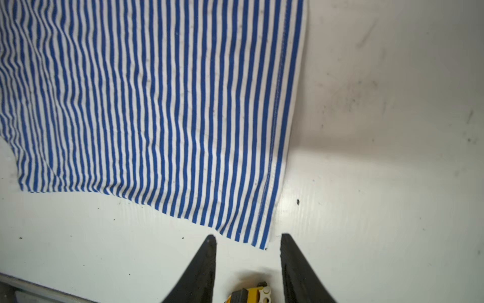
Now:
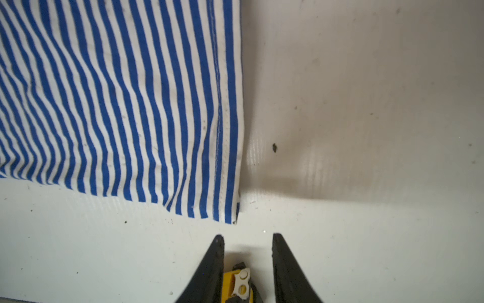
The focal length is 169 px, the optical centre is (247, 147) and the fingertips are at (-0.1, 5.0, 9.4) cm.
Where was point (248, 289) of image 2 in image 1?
[270, 301]
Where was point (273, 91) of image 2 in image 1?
[301, 169]
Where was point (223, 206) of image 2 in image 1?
[261, 236]
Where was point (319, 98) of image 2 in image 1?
[328, 177]
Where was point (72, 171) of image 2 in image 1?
[161, 197]
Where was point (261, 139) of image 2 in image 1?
[289, 195]
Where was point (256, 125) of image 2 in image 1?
[288, 187]
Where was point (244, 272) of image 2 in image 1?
[266, 288]
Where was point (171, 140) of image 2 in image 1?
[232, 188]
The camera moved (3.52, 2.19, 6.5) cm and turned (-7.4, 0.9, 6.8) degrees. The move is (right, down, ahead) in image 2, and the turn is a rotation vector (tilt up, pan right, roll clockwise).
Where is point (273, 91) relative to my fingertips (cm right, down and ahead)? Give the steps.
In image 1: (301, 169)
Lens distortion: small, but non-square pixels can throw off triangulation
Estimated depth: about 9.5 cm
Right of the camera: about 1.5 cm
Down from the camera: about -3.0 cm
Offset = (right, down, depth) - fingertips = (1.5, -3.0, 9.5) - (-0.1, 5.0, 9.4) = (1.6, -8.0, 0.1) cm
Between the fingers? no
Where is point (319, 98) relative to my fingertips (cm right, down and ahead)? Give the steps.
In image 1: (328, 177)
Lens distortion: small, but non-square pixels can throw off triangulation
Estimated depth: about 9.4 cm
Right of the camera = (x - centre x) * depth / focal length = (319 - 247) * 9.4 / 169 = 4.0 cm
Down from the camera = (y - centre y) * depth / focal length = (98 - 147) * 9.4 / 169 = -2.7 cm
Offset = (right, down, depth) - fingertips = (4.0, -2.7, 9.4) - (-0.1, 5.0, 9.4) = (4.1, -7.7, 0.0) cm
Between the fingers? no
